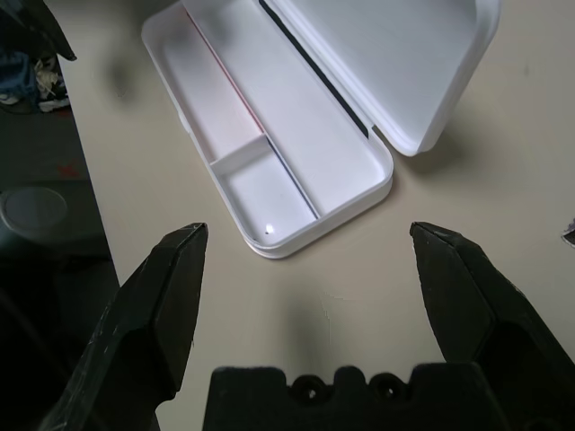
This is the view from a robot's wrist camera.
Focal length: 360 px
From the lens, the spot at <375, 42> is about 16.4 cm away.
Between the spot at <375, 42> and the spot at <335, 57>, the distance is 3.9 cm.
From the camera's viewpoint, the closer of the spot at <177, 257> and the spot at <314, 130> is the spot at <177, 257>.
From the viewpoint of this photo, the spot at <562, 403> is 6.2 cm away.
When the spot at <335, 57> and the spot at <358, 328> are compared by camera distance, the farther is the spot at <335, 57>.
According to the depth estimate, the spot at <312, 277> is 17.7 cm from the camera.
